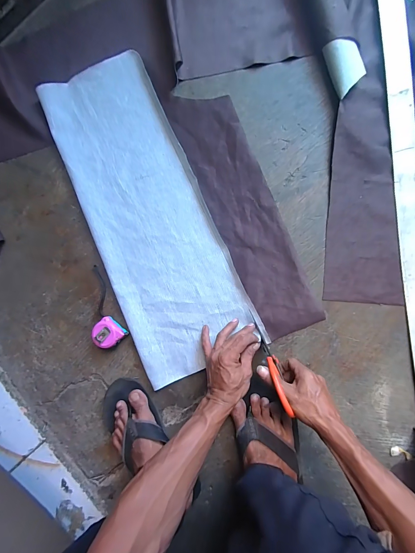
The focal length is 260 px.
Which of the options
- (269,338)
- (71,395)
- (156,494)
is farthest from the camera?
(71,395)

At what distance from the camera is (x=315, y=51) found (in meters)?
0.56

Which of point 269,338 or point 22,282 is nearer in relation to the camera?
point 269,338

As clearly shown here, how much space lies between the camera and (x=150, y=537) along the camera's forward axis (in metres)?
0.29

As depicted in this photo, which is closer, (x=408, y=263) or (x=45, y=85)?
(x=408, y=263)

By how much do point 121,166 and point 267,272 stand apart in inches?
15.45

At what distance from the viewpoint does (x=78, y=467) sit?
555mm

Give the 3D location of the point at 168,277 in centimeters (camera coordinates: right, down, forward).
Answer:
(-8.2, 0.3, 56.1)

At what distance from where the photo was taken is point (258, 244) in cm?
54.6

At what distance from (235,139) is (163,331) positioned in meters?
0.43

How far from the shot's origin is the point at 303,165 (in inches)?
21.92

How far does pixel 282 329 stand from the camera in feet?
1.70

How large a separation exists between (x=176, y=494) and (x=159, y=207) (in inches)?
19.52

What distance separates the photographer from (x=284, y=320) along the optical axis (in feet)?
1.71

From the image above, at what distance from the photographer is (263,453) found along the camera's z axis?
0.47 meters

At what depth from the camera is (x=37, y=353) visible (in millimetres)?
588

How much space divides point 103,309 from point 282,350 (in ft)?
1.27

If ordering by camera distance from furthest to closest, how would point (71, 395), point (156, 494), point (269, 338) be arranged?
point (71, 395)
point (269, 338)
point (156, 494)

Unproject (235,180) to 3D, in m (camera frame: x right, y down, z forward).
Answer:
(0.060, -0.204, 0.566)

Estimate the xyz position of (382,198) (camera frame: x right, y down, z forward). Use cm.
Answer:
(35.0, -15.5, 52.9)

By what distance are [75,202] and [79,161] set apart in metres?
0.09

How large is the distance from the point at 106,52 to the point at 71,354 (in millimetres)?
681

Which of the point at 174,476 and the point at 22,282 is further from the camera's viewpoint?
the point at 22,282
